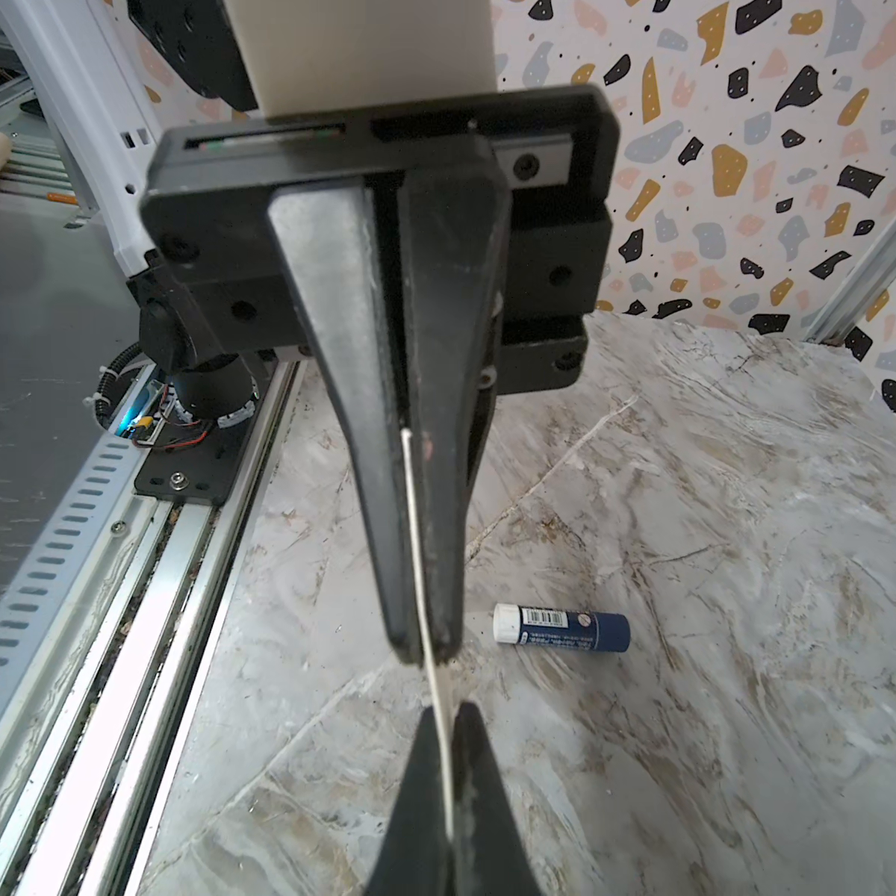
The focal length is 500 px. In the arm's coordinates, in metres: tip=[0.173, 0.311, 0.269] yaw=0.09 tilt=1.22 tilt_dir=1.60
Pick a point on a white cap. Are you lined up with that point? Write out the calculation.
White cap: pixel (508, 625)
Spot straight below the gripper: (370, 871)
Offset right in the picture ≈ 0.084 m
Offset up in the picture ≈ 0.126 m
Picture right, in the arm's axes = (cos(yaw), sin(yaw)) = (cos(0.09), sin(0.09)) = (0.996, 0.090)
Picture up, in the arm's axes = (-sin(yaw), cos(yaw)) = (-0.090, 0.996)
Move = offset right * picture right + offset up * picture up = 0.084 * (0.996, 0.090) + 0.126 * (-0.090, 0.996) = (0.072, 0.133) m
New position = tip + move = (0.173, 0.311) + (0.072, 0.133) = (0.245, 0.444) m
Length of the move = sqrt(0.072^2 + 0.133^2) = 0.151 m
Lined up (within 0.02 m)? 0.151 >= 0.02, so no
